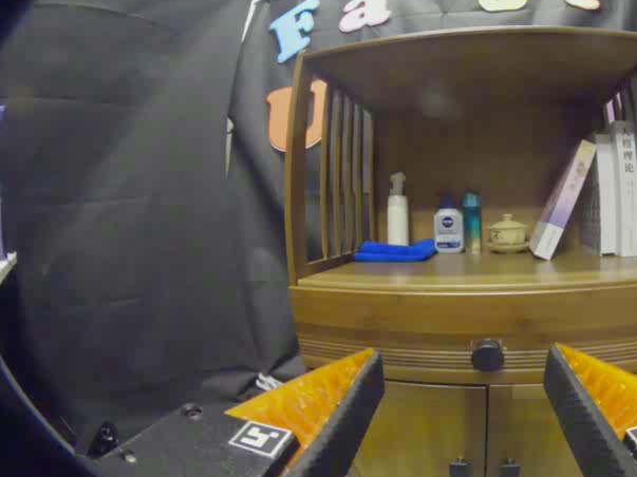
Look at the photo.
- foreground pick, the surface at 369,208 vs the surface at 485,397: surface at 485,397
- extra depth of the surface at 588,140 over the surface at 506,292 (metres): 0.11
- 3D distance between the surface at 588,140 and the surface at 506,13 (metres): 0.92
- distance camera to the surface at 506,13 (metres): 0.90
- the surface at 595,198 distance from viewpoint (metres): 0.46
